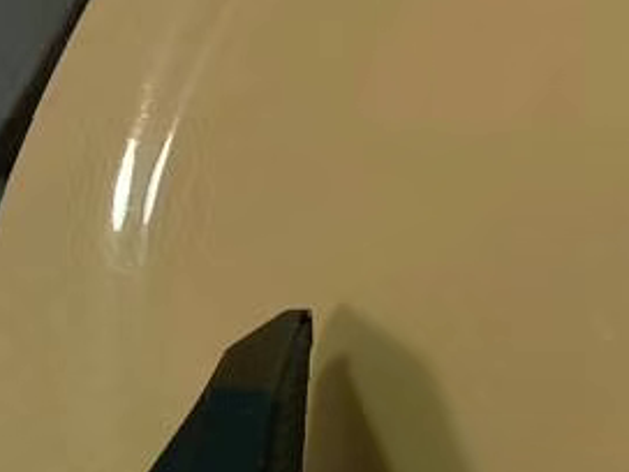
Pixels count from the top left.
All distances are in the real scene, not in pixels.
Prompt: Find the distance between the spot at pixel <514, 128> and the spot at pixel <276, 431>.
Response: around 50 mm

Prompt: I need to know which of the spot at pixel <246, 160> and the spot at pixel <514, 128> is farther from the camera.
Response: the spot at pixel <246, 160>

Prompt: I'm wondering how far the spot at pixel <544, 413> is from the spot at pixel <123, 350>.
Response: around 74 mm

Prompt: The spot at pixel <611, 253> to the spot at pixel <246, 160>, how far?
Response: around 66 mm

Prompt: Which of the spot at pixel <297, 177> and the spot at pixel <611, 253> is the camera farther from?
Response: the spot at pixel <297, 177>

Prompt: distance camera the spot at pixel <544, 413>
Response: around 97 mm

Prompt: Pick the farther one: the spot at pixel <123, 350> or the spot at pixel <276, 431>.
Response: the spot at pixel <123, 350>

